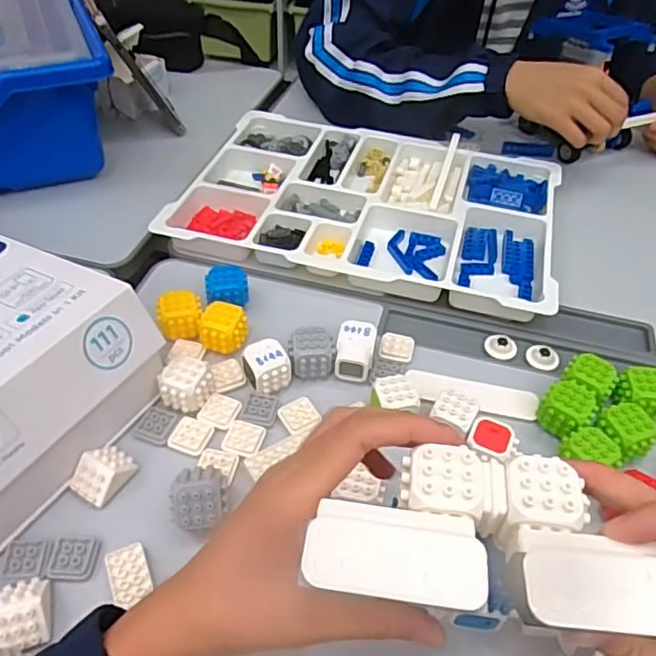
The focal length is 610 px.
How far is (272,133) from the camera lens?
0.754m

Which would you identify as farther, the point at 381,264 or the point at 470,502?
the point at 381,264

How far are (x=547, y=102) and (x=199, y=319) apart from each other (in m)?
0.435

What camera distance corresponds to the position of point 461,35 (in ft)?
2.839

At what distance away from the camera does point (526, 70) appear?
661mm

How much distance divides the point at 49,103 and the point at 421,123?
0.419 metres

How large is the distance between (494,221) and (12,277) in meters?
0.453

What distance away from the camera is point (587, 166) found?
2.518 feet

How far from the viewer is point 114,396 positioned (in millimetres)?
425

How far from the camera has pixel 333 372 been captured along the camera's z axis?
488mm

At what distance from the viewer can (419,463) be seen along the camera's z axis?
257 mm

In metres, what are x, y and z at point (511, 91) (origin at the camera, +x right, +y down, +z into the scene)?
(0.201, -0.259, 0.664)

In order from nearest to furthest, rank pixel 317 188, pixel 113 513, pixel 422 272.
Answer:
pixel 113 513
pixel 422 272
pixel 317 188

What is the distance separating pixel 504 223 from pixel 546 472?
16.73 inches

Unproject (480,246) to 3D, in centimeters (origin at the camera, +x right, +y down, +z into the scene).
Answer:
(15.4, -8.3, 61.5)

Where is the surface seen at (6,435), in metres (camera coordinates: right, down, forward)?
(-0.193, 0.064, 0.364)

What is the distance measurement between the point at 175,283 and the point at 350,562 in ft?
1.351

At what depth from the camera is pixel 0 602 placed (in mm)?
350

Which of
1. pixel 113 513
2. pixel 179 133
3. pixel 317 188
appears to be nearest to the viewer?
pixel 113 513

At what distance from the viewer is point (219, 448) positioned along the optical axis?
441 millimetres

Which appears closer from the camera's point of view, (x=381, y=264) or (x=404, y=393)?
(x=404, y=393)

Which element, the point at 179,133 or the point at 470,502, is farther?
the point at 179,133

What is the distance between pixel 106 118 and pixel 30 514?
1.830 feet
